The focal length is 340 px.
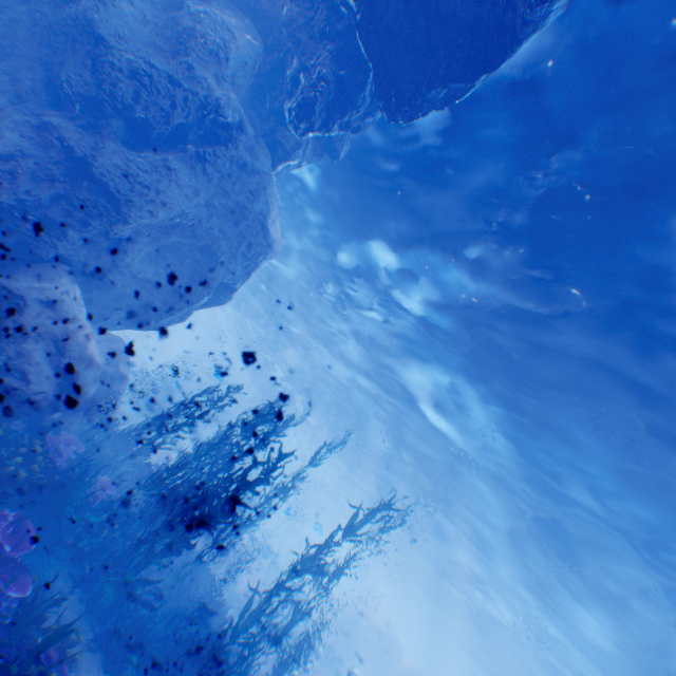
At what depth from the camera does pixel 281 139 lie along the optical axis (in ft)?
34.9

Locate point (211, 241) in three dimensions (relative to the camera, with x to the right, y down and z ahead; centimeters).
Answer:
(-410, -314, 1097)

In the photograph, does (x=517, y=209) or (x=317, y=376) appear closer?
(x=517, y=209)

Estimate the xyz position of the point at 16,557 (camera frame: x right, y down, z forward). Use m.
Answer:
(-5.68, 3.87, 5.97)

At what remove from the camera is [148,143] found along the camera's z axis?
912 centimetres

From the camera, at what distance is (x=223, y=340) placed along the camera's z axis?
47719 millimetres

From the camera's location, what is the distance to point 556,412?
10711 mm

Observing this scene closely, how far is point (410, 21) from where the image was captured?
7.02 meters

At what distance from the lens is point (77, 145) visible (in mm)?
7715

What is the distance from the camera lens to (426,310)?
42.7 feet

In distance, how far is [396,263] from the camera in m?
13.0

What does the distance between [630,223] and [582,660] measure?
21.2 metres

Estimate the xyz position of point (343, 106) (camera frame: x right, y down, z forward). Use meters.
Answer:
(0.15, -6.14, 8.95)

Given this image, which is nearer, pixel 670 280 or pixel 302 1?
pixel 670 280

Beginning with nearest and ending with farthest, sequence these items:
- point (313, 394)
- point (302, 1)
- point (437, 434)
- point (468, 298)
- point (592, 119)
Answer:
point (592, 119) → point (302, 1) → point (468, 298) → point (437, 434) → point (313, 394)

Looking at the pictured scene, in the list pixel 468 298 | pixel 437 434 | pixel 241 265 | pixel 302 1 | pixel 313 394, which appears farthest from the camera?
pixel 313 394

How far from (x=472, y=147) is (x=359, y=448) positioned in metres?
22.1

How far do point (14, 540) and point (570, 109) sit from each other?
13205mm

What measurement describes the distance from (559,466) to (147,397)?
32.2 metres

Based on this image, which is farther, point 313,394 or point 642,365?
point 313,394

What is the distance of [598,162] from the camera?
22.9 feet

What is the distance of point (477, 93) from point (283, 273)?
592 inches

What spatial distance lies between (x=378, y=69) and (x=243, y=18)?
4.73m
